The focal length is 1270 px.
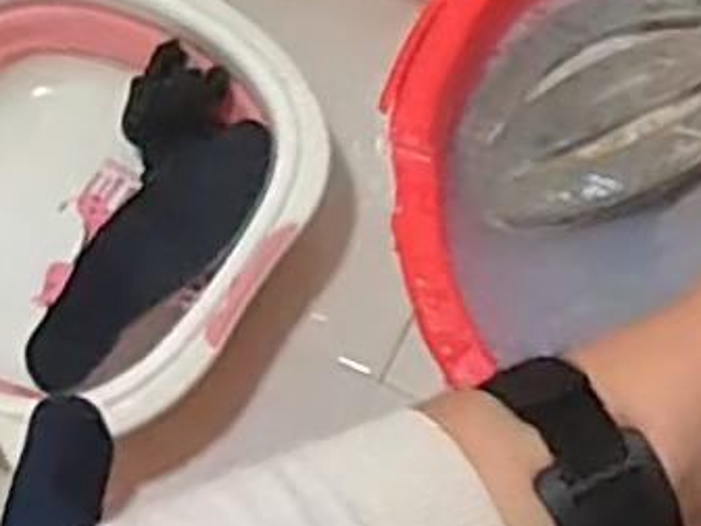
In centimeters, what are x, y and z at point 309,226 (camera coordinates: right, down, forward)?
(-2.7, -2.4, 84.6)

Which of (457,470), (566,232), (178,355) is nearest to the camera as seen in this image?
(457,470)

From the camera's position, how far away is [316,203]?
845mm

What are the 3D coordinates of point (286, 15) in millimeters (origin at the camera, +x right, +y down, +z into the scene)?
(-55, -212, 1102)

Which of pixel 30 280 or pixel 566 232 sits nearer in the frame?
pixel 566 232

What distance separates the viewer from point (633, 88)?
586mm

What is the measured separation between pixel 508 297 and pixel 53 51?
47.8cm

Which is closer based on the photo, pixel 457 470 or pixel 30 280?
pixel 457 470

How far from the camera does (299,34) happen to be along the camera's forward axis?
43.70 inches

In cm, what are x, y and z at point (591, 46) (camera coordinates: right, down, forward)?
(11.1, -9.9, 59.8)

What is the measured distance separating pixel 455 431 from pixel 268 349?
524mm

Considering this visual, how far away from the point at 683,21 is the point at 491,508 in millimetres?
336

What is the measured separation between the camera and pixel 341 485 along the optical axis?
332 mm

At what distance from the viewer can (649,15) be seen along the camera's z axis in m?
0.60

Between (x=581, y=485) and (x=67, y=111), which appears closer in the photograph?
(x=581, y=485)

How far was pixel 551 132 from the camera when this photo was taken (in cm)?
58.7

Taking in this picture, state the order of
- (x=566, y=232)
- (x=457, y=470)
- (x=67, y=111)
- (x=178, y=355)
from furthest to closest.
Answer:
(x=67, y=111) → (x=178, y=355) → (x=566, y=232) → (x=457, y=470)

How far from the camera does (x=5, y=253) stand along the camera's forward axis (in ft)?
3.10

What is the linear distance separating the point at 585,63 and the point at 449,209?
9.3cm

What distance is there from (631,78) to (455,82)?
0.261 ft

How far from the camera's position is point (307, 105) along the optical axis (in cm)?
85.0

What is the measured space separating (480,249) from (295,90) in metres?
0.30

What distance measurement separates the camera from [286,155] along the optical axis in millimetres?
847
